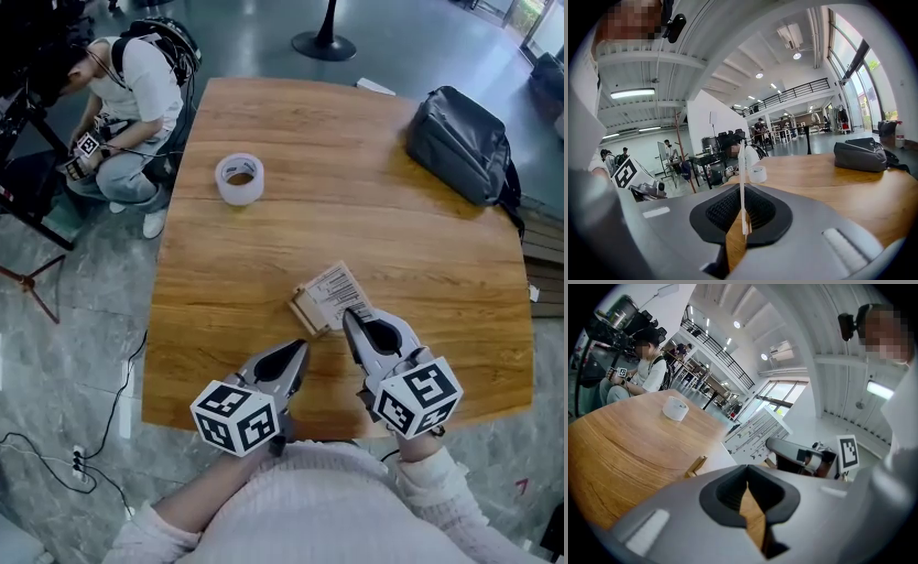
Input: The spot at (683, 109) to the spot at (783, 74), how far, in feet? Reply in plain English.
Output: Straight line: 18.7 feet.
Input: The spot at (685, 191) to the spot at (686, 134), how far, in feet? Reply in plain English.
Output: Straight line: 10.6 feet.
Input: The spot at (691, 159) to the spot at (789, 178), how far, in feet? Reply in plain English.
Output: Straight line: 6.3 feet.
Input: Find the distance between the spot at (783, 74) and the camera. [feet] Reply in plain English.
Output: 12.9 feet from the camera.
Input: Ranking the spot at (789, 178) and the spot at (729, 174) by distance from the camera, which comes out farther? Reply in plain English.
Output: The spot at (729, 174) is farther.
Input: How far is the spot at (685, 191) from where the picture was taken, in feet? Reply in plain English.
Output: Approximately 5.6 feet.
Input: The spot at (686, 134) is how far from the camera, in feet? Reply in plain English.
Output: Depth: 13.0 feet.
